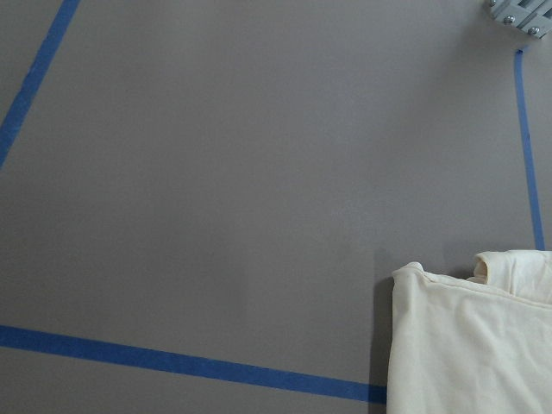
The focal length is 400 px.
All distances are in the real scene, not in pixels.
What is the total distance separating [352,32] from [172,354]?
29.1 centimetres

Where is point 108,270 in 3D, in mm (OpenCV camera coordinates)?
(-94, 34, 224)

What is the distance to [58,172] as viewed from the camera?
0.768 ft

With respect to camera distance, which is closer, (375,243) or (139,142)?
(139,142)

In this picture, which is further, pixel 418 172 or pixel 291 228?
pixel 418 172

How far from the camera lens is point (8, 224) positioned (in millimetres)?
217

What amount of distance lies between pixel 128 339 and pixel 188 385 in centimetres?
4.1

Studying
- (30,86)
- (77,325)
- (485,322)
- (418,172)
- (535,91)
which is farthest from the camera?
(535,91)

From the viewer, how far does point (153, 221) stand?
0.241 m

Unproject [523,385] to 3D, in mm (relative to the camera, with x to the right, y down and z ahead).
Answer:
(165, 118, 266)

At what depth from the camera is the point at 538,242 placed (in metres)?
0.329

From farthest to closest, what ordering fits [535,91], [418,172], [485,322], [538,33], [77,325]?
1. [538,33]
2. [535,91]
3. [418,172]
4. [485,322]
5. [77,325]

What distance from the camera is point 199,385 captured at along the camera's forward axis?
0.714ft

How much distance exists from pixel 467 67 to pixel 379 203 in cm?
18.3

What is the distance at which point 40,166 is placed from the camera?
232 mm

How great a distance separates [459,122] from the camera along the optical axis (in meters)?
0.346

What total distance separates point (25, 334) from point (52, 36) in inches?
7.38

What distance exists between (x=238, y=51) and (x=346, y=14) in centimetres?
11.4

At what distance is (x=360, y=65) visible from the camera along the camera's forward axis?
0.334 m

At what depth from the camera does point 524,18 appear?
0.410 m

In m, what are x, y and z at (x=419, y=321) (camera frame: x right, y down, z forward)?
(0.092, 0.072, 0.259)

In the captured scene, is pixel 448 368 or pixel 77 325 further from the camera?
pixel 448 368

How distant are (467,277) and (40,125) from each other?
307 mm
